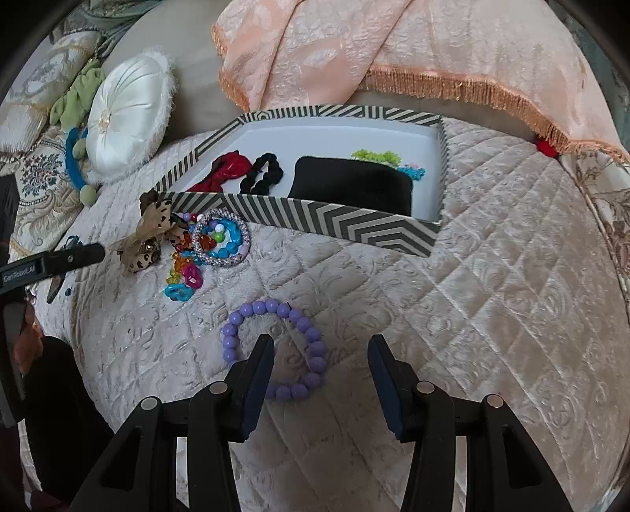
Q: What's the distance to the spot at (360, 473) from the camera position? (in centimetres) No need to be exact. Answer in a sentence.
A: In this image, the depth of the spot at (360, 473) is roughly 10 centimetres.
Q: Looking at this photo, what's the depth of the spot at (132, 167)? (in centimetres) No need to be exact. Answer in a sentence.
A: Measured from the camera, the spot at (132, 167) is 42 centimetres away.
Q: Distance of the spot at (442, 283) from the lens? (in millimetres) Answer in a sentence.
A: From the viewpoint of this photo, the spot at (442, 283) is 154 millimetres away.
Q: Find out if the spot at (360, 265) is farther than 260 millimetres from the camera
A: No.
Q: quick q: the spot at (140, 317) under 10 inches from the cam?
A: Yes.
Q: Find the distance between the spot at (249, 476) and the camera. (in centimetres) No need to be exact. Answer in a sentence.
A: The distance between the lens and the spot at (249, 476) is 10 centimetres.
